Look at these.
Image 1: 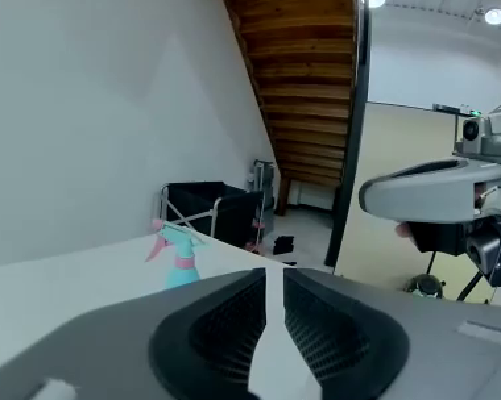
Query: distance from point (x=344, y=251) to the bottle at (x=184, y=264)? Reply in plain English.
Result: Somewhere around 1.87 m.
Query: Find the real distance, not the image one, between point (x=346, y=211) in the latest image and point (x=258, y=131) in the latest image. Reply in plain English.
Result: Looks like 1.61 m.
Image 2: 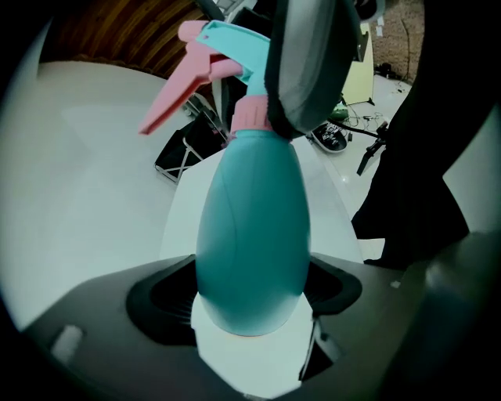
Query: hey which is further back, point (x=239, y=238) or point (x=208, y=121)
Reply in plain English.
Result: Point (x=208, y=121), I'd say.
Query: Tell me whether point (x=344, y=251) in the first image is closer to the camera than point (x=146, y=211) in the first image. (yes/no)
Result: No.
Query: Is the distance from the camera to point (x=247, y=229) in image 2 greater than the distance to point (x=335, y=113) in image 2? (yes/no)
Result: No.
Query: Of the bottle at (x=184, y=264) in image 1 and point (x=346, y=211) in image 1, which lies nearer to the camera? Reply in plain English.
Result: the bottle at (x=184, y=264) in image 1
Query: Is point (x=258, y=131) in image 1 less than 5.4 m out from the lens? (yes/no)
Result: Yes.
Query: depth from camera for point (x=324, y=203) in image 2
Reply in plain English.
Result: Approximately 0.24 m.
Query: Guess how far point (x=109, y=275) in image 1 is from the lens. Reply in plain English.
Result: Roughly 0.44 m from the viewpoint.
